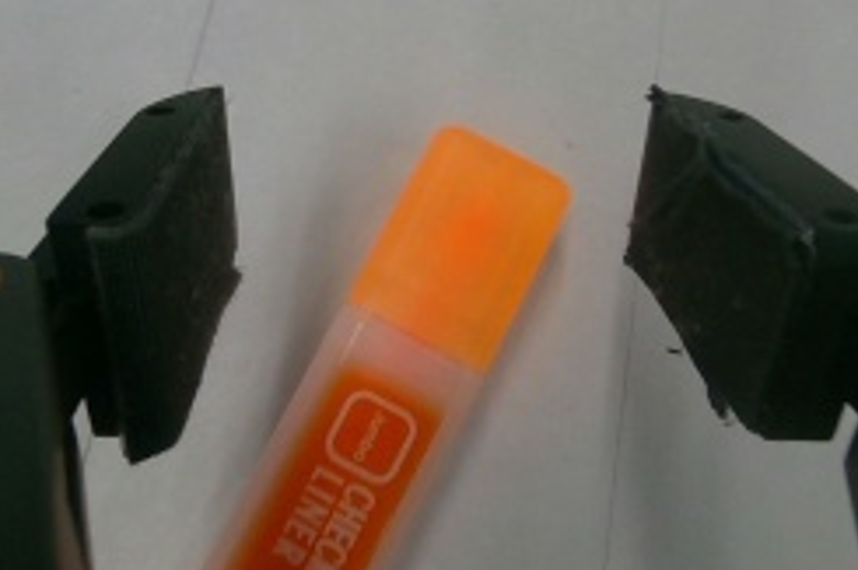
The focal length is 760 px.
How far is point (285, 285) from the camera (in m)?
0.14
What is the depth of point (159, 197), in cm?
8.3
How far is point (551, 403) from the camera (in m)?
0.14
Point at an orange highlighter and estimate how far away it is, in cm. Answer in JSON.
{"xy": [386, 389], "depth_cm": 12.0}
